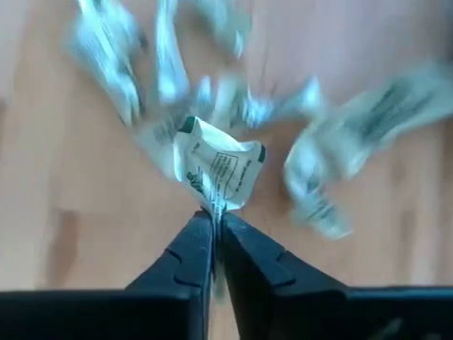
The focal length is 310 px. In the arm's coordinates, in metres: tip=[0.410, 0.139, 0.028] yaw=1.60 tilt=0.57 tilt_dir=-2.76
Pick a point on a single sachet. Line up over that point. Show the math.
Single sachet: at (219, 169)
Where the gripper would land: (226, 223)
Offset right in the picture ~ 0.002 m
Offset up in the picture ~ 0.019 m
Picture right, in the arm's axes = (cos(yaw), sin(yaw)) = (cos(1.60), sin(1.60)) = (-0.029, 1.000)
Picture up, in the arm's axes = (-sin(yaw), cos(yaw)) = (-1.000, -0.029)
Move = offset right * picture right + offset up * picture up = 0.002 * (-0.029, 1.000) + 0.019 * (-1.000, -0.029) = (-0.019, 0.001) m
Target = tip + move = (0.410, 0.139) + (-0.019, 0.001) = (0.391, 0.140) m
Distance to move = sqrt((-0.019)**2 + 0.001**2) = 0.019 m
Lined up before moving (within 0.02 m)? 0.019 < 0.02, so yes
